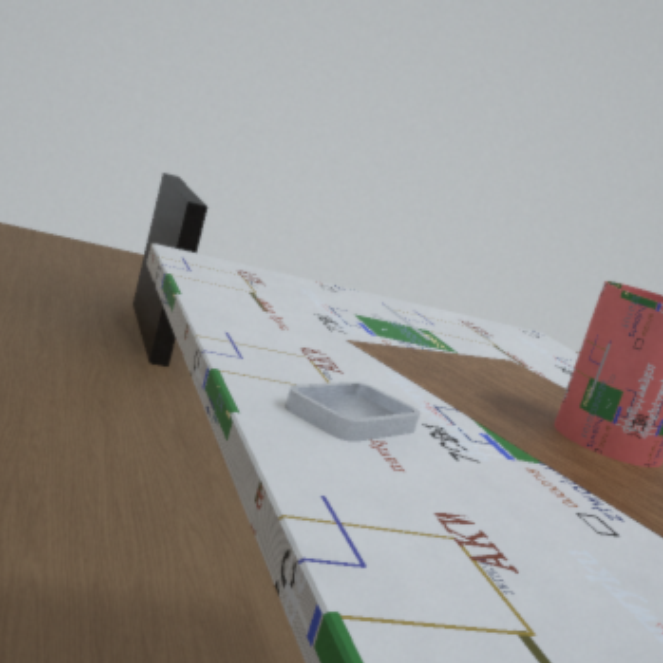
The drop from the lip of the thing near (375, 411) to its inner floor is 10 mm.
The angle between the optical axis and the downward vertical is 78°.
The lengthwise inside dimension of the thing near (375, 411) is 83 mm.
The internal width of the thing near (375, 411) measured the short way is 54 mm.
